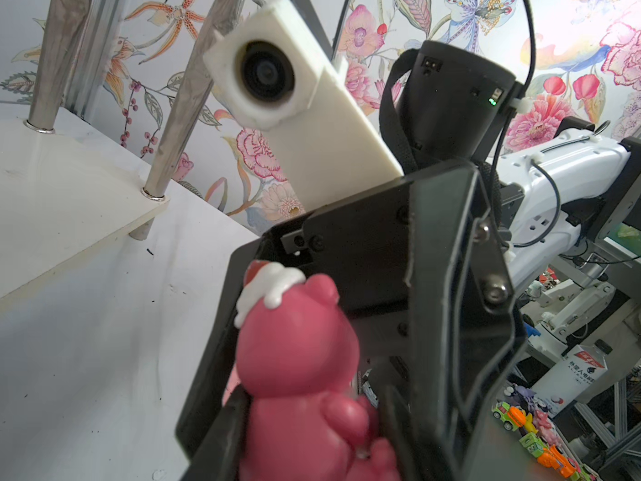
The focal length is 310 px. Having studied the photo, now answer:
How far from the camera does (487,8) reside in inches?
22.33

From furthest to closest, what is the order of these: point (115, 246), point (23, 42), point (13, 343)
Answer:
point (23, 42) > point (115, 246) > point (13, 343)

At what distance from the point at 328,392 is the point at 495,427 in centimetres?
66.9

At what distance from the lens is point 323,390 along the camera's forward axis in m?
0.079

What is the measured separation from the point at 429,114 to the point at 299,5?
9.6cm

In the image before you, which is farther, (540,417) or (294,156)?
(540,417)

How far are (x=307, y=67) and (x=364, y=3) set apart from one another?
2.024ft

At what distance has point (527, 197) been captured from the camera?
25.9cm

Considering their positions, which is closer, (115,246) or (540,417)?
(115,246)

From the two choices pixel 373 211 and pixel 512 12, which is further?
pixel 512 12

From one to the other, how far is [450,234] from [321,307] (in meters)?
0.040

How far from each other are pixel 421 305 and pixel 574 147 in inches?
13.86

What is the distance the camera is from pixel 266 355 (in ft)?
0.257

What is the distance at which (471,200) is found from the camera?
9.4 centimetres

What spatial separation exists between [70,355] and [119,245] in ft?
0.556

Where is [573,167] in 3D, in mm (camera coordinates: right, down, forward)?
(237, -64, 289)

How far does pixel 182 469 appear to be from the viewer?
0.835 feet

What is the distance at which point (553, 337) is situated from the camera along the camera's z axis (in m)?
0.991

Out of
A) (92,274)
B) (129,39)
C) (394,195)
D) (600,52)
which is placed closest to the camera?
(394,195)

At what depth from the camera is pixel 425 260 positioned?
0.268 ft

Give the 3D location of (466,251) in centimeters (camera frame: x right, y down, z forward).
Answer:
(4.1, 0.3, 8.8)

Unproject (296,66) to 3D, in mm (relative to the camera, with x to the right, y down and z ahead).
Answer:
(-8, -53, 99)

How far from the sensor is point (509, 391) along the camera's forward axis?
2.335 ft
